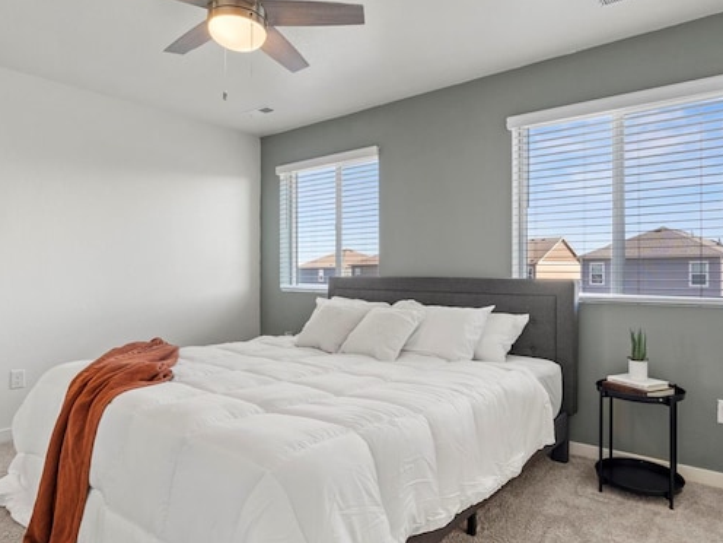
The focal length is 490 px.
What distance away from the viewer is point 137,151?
14.5 ft

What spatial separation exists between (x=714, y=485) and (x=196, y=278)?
14.3ft

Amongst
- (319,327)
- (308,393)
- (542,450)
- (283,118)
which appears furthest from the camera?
(283,118)

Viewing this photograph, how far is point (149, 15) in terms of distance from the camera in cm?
285

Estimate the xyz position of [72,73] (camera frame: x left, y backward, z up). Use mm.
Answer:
(2149, -3734, 1471)

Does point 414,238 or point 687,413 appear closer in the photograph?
point 687,413

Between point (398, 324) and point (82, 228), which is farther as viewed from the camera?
point (82, 228)

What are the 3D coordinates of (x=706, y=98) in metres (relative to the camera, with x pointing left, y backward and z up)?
(-1.99, -2.75, 1.00)

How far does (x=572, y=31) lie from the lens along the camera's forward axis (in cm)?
294

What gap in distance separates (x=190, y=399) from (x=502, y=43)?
2.77 meters

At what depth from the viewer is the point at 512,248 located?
354 cm

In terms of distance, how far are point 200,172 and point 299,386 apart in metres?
3.27

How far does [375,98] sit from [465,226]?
1391mm

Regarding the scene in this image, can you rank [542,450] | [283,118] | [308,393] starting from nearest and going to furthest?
[308,393] < [542,450] < [283,118]

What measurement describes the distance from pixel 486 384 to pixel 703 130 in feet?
6.56

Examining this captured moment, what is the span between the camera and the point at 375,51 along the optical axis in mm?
3278

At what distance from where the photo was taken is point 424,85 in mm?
3870

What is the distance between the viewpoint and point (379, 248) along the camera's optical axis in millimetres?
4411

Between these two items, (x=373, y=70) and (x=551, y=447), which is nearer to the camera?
(x=551, y=447)

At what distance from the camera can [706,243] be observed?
2767 mm

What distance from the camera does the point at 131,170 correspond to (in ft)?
14.4

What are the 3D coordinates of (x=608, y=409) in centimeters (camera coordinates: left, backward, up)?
(-159, -308, -88)

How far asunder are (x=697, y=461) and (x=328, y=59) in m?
3.42
